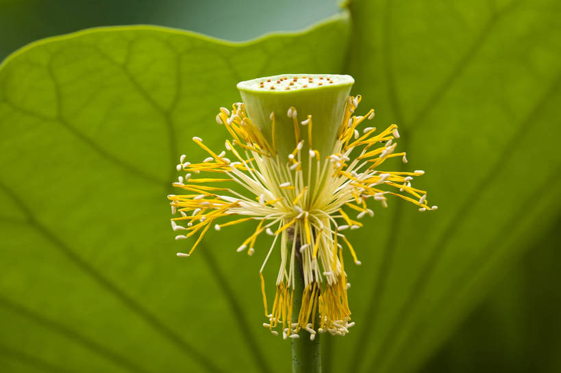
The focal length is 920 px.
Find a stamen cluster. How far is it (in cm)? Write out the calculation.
Position in the image: (296, 205)
Opposite edges: (183, 156), (359, 263)
Size in pixels = sqrt((359 - 183)**2 + (263 - 156)**2) = 206 px
Physical size ~ 5.9 cm
Depth = focal length * physical size / size in pixels = 920 * 5.9 / 206 = 26.3 cm
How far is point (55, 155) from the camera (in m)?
0.29
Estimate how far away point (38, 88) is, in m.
0.28
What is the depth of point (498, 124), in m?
0.31
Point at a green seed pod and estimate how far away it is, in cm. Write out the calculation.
Position in the image: (298, 108)
Opposite edges: (246, 105), (343, 111)
Size in pixels = sqrt((343 - 246)**2 + (111 - 105)**2) = 97 px
Physical size ~ 2.6 cm
Depth = focal length * physical size / size in pixels = 920 * 2.6 / 97 = 24.7 cm
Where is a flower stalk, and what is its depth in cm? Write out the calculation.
Position in the image: (303, 343)
Opposite edges: (296, 255), (307, 371)
Size in pixels = sqrt((307 - 296)**2 + (371 - 255)**2) = 117 px
Physical size ~ 3.3 cm
Depth = focal length * physical size / size in pixels = 920 * 3.3 / 117 = 25.9 cm
